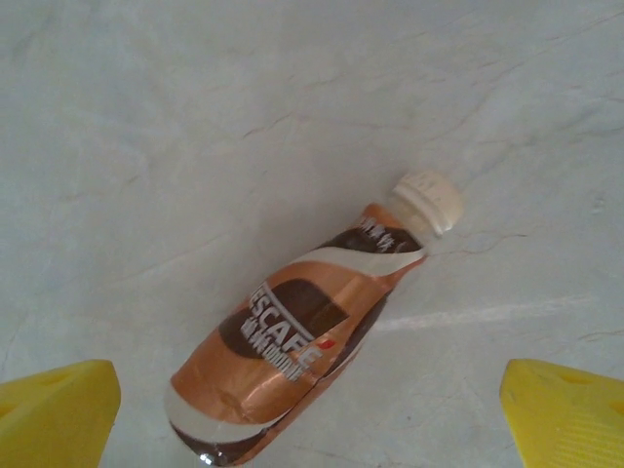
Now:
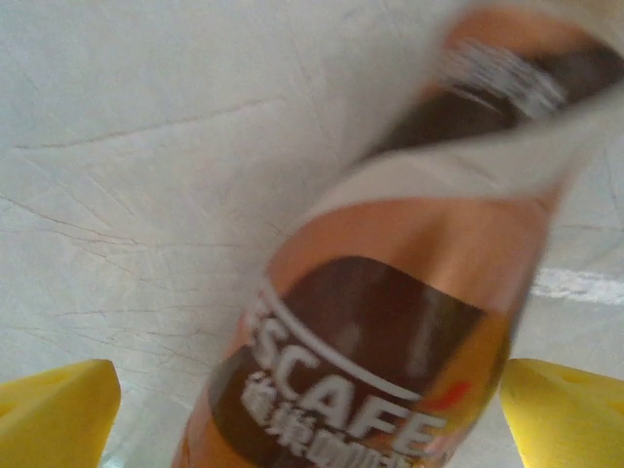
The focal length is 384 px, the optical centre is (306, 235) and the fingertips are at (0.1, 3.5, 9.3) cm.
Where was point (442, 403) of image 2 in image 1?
[322, 346]
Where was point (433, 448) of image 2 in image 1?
[314, 366]
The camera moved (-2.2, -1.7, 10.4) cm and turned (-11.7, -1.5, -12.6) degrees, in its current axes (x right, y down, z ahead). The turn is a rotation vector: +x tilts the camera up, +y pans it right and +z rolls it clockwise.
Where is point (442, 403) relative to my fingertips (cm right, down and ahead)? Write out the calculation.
In image 1: (322, 346)
Lens distortion: small
Corrected for the turn = (322, 346) rotated by (11.7, 1.5, 12.6) degrees = (316, 267)
Parallax in y = 267 - 403 = -136 px
Pixels from centre = 267 - 235 = 32 px
Depth = (focal length * move down - pixels from centre * move ahead) / parallax = (384 * (-1.7) - 32 * 10.4) / (-136) = (-652.8 - 332.8) / (-136) = -985.6 / (-136) = 7.2 cm
Right of the camera = (x - centre x) * depth / focal length = (442 - 306) * 7.2 / 384 = 2.6 cm
Down from the camera = (y - centre y) * depth / focal length = (403 - 235) * 7.2 / 384 = 3.2 cm
Offset = (right, down, depth) - fingertips = (2.6, 3.2, 7.2) - (0.1, 3.5, 9.3) = (2.5, -0.3, -2.1) cm
Would closing now pinch that exact spot? maybe
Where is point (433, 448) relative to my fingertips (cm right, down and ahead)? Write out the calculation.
In image 1: (314, 366)
Lens distortion: small
Corrected for the turn = (314, 366) rotated by (11.7, 1.5, 12.6) degrees = (304, 283)
Parallax in y = 283 - 448 = -165 px
Pixels from centre = 283 - 235 = 48 px
Depth = (focal length * move down - pixels from centre * move ahead) / parallax = (384 * (-1.7) - 48 * 10.4) / (-165) = (-652.8 - 499.2) / (-165) = -1152 / (-165) = 7.0 cm
Right of the camera = (x - centre x) * depth / focal length = (433 - 306) * 7.0 / 384 = 2.3 cm
Down from the camera = (y - centre y) * depth / focal length = (448 - 235) * 7.0 / 384 = 3.9 cm
Offset = (right, down, depth) - fingertips = (2.3, 3.9, 7.0) - (0.1, 3.5, 9.3) = (2.2, 0.4, -2.3) cm
Would closing now pinch that exact spot? maybe
